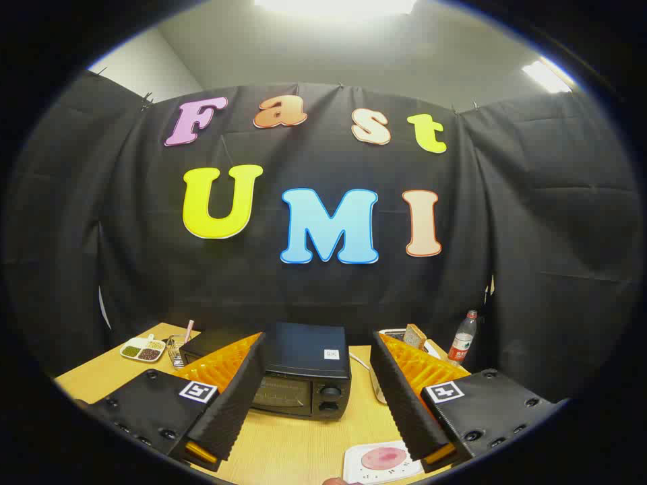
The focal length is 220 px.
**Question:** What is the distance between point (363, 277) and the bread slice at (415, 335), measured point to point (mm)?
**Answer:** 344

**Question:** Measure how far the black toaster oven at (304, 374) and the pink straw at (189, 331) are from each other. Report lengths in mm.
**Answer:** 409

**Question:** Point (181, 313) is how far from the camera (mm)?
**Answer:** 670

